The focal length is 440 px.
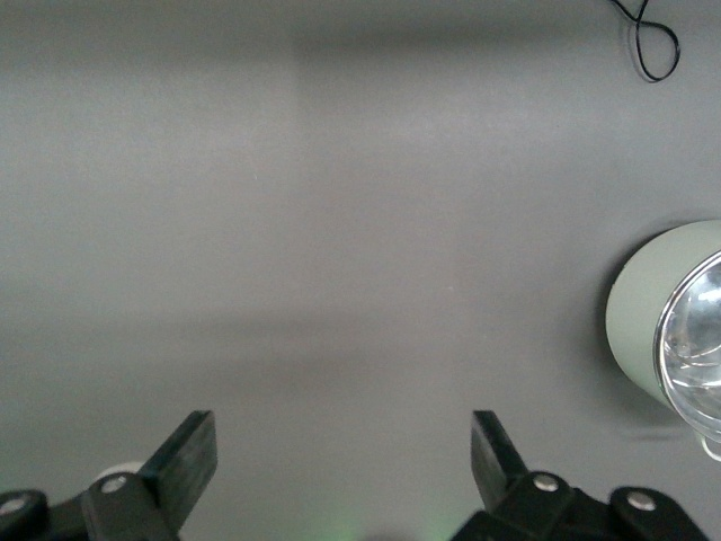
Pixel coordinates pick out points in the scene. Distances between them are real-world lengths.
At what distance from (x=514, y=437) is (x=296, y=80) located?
1.936 ft

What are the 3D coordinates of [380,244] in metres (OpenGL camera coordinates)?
(0.023, 0.039, -0.600)

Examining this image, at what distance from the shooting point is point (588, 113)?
1.813 feet

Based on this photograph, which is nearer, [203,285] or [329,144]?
[329,144]

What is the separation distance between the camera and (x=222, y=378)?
2.139 ft

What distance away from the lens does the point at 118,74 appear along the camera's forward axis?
1.883ft

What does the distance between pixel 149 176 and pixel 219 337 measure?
0.246 m

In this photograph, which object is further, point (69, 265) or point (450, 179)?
point (69, 265)

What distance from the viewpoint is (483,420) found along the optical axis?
14.1cm

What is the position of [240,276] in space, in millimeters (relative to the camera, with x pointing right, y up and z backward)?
(-175, -6, -619)

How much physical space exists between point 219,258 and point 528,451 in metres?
0.536

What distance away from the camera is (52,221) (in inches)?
24.35

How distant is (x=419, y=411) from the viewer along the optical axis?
25.42 inches

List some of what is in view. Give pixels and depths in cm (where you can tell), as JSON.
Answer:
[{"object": "black cable", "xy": [651, 41]}, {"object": "pale green pot", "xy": [659, 316], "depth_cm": 48.7}]

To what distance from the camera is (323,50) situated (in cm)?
55.5

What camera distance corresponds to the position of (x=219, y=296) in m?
0.627

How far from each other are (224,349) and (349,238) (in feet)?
0.819

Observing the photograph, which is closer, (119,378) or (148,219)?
(148,219)
